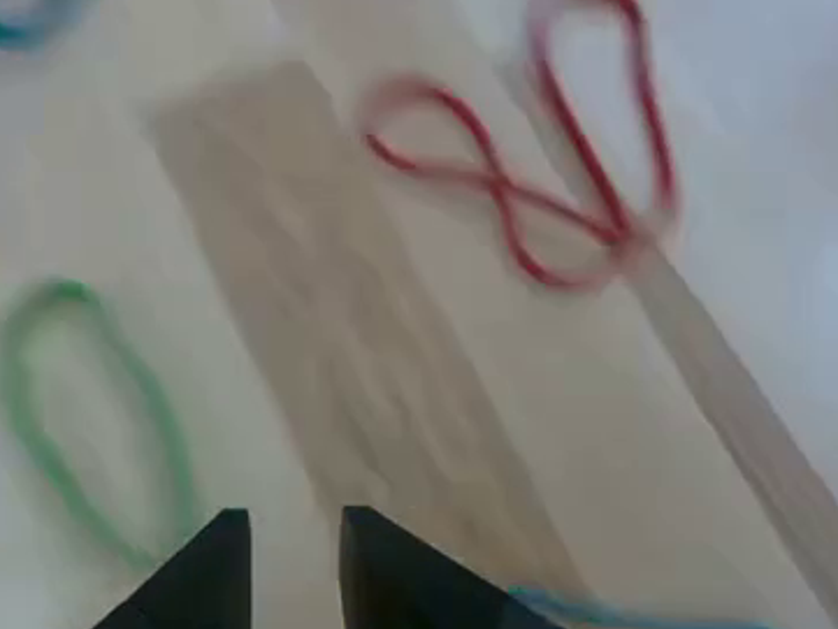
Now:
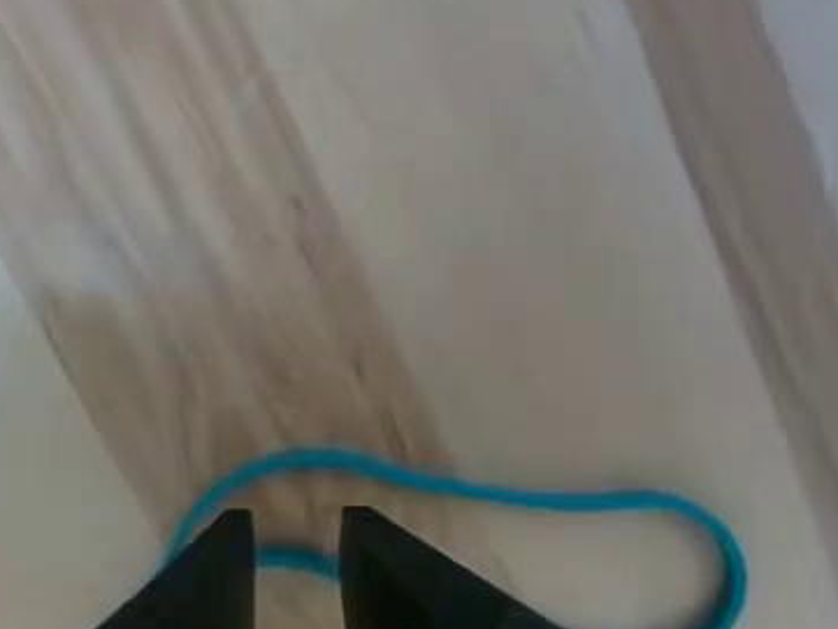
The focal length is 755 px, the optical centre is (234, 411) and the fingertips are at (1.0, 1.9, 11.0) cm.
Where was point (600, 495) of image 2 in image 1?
[699, 626]
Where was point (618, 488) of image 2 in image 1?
[712, 620]
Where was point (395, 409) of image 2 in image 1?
[553, 562]
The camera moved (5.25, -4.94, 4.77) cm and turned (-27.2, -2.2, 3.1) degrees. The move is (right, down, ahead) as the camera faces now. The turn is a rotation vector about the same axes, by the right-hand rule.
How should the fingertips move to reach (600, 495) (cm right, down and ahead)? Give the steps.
Match in image 1: (699, 626)
Lens distortion: small
Without the rotation = (699, 626) rotated by (27.2, 2.2, -3.1) degrees = (736, 234)
Shift in y = 234 - 495 = -261 px
Pixels from centre = 234 - 411 = -177 px
Depth = (focal length * move down - pixels from centre * move ahead) / shift = (755 * (-4.94) - (-177) * 4.77) / (-261) = (-3729.7 - (-844.29)) / (-261) = -2885.41 / (-261) = 11.1 cm
Right of the camera = (x - centre x) * depth / focal length = (600 - 234) * 11.1 / 755 = 5.4 cm
Down from the camera = (y - centre y) * depth / focal length = (495 - 411) * 11.1 / 755 = 1.2 cm
Offset = (right, down, depth) - fingertips = (5.4, 1.2, 11.1) - (1.0, 1.9, 11.0) = (4.4, -0.7, 0.1) cm
Between the fingers? maybe
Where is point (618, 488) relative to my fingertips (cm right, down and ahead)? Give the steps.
Match in image 1: (712, 620)
Lens distortion: small
Without the rotation = (712, 620) rotated by (27.2, 2.2, -3.1) degrees = (751, 227)
Shift in y = 227 - 488 = -261 px
Pixels from centre = 227 - 411 = -184 px
Depth = (focal length * move down - pixels from centre * move ahead) / shift = (755 * (-4.94) - (-184) * 4.77) / (-261) = (-3729.7 - (-877.68)) / (-261) = -2852.02 / (-261) = 10.9 cm
Right of the camera = (x - centre x) * depth / focal length = (618 - 234) * 10.9 / 755 = 5.5 cm
Down from the camera = (y - centre y) * depth / focal length = (488 - 411) * 10.9 / 755 = 1.1 cm
Offset = (right, down, depth) - fingertips = (5.5, 1.1, 10.9) - (1.0, 1.9, 11.0) = (4.5, -0.8, -0.1) cm
Between the fingers? maybe
